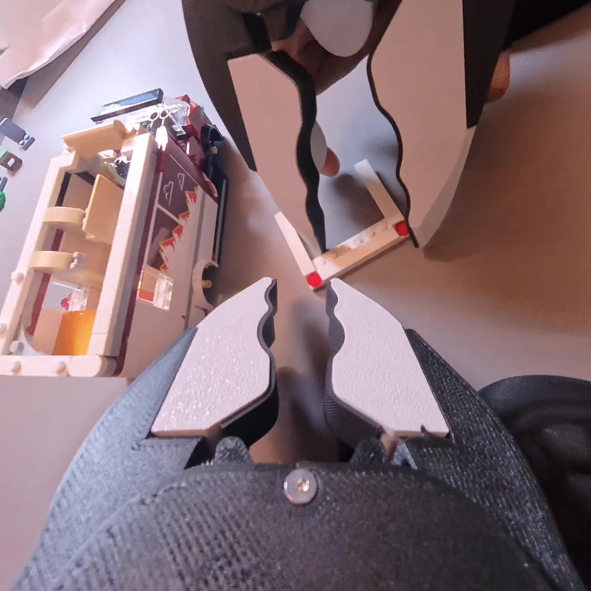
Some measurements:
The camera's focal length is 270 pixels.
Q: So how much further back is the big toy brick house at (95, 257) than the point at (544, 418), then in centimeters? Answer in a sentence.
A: The depth of the big toy brick house at (95, 257) minus the depth of the point at (544, 418) comes out to 5.6 cm.
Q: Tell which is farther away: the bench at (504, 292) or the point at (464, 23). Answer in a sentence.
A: From the camera's viewpoint, the farther of the bench at (504, 292) and the point at (464, 23) is the bench at (504, 292).
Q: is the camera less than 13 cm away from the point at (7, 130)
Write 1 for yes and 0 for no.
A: 0
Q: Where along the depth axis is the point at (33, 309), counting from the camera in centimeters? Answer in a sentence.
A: Seen from the camera, the point at (33, 309) lies at a depth of 13.1 cm.
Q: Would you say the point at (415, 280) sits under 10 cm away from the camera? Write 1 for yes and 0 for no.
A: 0
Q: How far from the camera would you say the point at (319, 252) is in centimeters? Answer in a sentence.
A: The camera is separated from the point at (319, 252) by 15.9 cm.
